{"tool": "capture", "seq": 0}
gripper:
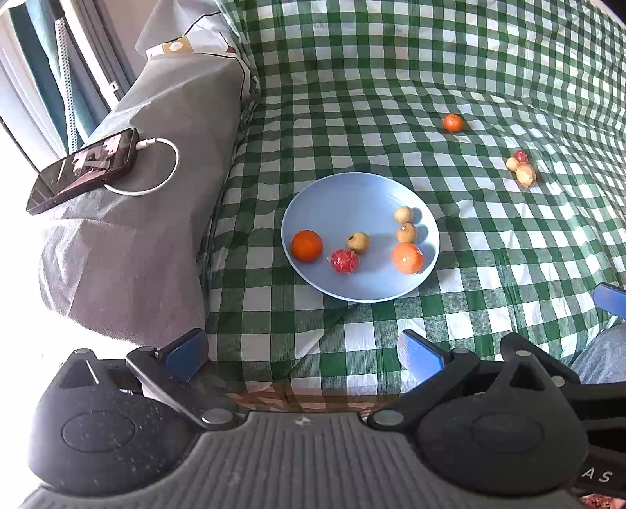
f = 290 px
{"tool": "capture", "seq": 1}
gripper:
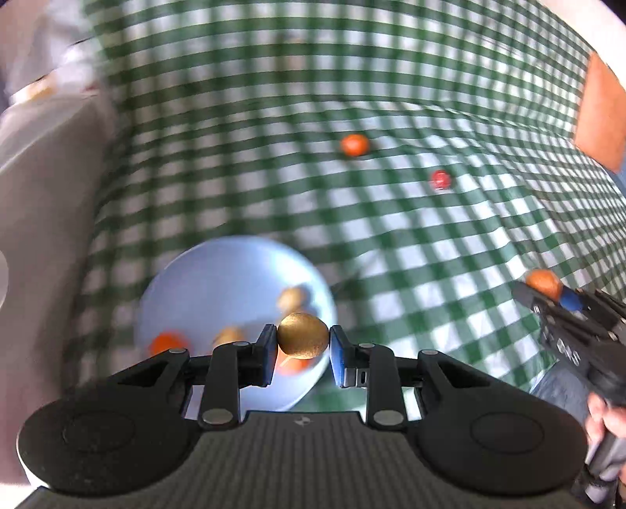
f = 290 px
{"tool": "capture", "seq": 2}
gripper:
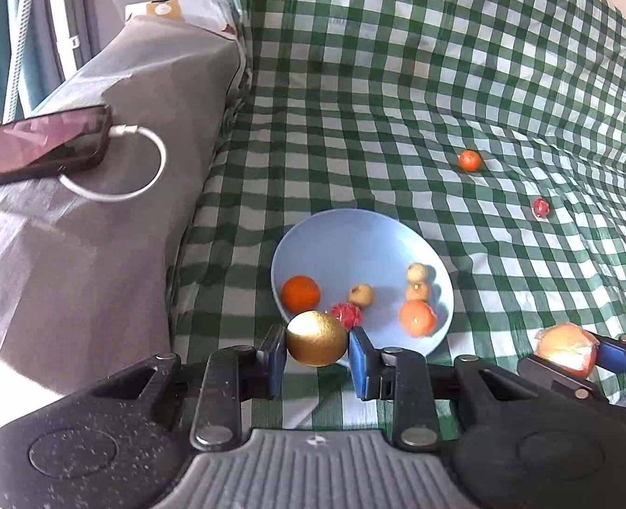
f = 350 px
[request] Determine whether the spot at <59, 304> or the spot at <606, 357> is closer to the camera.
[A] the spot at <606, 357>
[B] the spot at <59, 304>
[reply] A
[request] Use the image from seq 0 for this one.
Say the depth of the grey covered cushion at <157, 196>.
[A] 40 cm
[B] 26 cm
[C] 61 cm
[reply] B
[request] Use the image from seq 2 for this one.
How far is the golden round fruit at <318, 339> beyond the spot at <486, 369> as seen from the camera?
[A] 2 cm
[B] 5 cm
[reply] B
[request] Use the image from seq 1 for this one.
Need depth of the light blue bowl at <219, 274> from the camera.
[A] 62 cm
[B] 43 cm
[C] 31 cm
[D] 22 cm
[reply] C
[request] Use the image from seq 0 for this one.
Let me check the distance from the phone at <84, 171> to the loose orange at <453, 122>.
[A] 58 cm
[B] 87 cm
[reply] A
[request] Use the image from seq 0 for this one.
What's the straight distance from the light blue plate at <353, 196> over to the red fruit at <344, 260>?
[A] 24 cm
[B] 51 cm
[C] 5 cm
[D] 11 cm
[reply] D
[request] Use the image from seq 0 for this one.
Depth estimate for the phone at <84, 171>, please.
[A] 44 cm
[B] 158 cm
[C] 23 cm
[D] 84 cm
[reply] C
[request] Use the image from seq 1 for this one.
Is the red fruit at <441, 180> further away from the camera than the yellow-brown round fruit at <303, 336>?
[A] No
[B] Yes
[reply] B
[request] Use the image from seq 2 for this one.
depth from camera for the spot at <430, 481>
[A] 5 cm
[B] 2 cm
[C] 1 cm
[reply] A
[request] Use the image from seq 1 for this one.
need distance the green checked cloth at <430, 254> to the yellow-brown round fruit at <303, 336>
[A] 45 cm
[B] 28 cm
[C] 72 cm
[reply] B
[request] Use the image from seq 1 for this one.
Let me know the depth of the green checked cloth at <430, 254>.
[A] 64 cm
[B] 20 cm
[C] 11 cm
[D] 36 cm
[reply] D
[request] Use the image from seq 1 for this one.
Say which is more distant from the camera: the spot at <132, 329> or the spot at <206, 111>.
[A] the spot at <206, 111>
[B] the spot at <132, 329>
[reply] A
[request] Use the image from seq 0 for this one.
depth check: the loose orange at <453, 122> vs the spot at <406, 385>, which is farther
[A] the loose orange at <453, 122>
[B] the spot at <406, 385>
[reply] A
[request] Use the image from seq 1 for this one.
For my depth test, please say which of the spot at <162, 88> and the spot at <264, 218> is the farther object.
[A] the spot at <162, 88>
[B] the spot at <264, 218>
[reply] A
